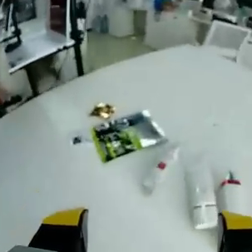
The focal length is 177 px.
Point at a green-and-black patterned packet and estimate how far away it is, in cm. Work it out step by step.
Pixel: (126, 135)
Endpoints: (95, 145), (157, 124)
Apparent size = √((157 - 95)² + (145 - 124)²) = 65 px
Real size ≈ 15.9 cm
Distance = focal length × real size / apparent size = 177 × 15.9 / 65 = 43.3 cm
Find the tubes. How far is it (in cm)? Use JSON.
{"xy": [204, 203], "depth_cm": 26.9}
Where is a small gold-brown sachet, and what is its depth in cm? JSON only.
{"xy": [103, 111], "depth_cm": 47.0}
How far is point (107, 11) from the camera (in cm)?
318.4
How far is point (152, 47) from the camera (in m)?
2.863
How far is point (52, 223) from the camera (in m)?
0.080
